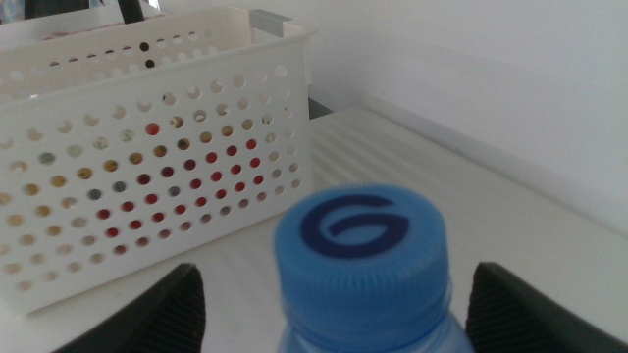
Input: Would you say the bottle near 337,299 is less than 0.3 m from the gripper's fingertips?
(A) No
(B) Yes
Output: (B)
